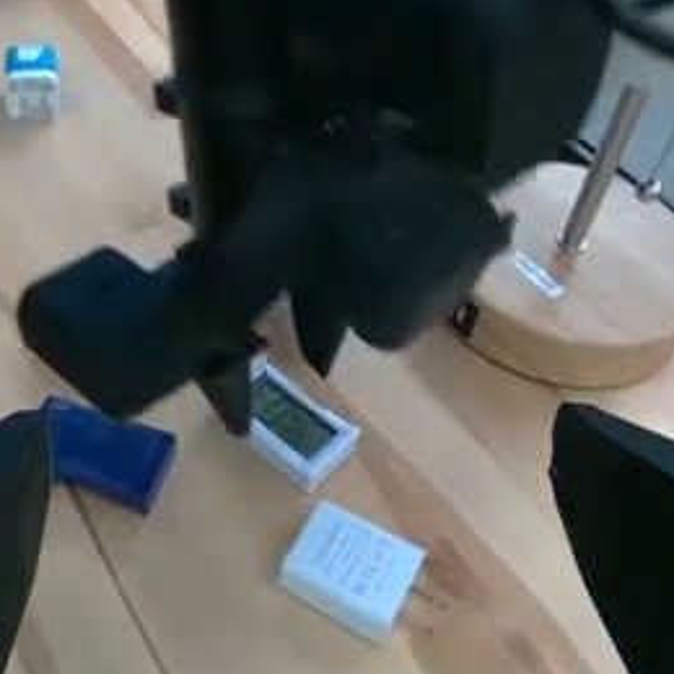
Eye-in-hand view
Question: Is the white block @ (353, 563) narrow enough to go between the gripper's fingers at their full opening of 0.09 metres? (Y/N)
Answer: Y

Question: Which way does the dark blue block @ (110, 454) have to go in the picture to reach the white block @ (353, 563)? Up or down?
Answer: down

Question: To reach the white block @ (353, 563), does the dark blue block @ (110, 454) need to go left or right, judging by the image?
Answer: right

